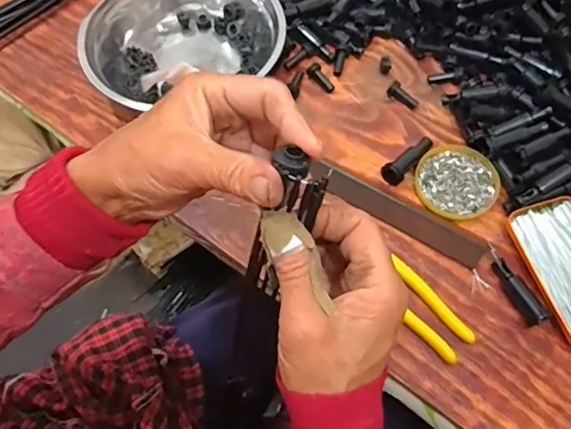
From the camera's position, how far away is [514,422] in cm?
43.1

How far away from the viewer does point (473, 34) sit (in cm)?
58.0

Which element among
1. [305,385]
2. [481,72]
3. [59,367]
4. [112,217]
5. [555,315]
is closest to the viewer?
[305,385]

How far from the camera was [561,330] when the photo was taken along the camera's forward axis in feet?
1.521

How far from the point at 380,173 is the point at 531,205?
152 millimetres

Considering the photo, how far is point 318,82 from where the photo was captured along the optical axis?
597 millimetres

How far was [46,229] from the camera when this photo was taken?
0.309m

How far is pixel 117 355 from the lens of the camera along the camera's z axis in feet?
1.676

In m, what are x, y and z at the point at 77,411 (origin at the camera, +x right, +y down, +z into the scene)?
(-0.202, 0.192, 0.492)

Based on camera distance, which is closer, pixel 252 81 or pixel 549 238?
pixel 252 81

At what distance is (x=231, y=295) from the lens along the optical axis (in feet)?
2.036

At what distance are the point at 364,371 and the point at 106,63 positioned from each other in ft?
1.681

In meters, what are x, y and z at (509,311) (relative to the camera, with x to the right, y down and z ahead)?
(0.209, 0.091, 0.474)

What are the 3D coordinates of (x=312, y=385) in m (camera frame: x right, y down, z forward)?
(0.013, 0.084, 0.250)

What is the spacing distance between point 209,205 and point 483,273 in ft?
0.921

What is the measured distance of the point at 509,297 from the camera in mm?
480

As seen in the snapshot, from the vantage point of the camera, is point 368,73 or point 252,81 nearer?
point 252,81

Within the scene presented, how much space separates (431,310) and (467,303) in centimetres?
4.0

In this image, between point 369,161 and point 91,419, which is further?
point 369,161

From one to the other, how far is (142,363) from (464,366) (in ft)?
1.024

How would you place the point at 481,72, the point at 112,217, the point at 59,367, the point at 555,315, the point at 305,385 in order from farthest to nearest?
1. the point at 481,72
2. the point at 59,367
3. the point at 555,315
4. the point at 112,217
5. the point at 305,385

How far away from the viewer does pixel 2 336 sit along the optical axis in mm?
353

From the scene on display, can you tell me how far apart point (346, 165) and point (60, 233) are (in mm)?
320
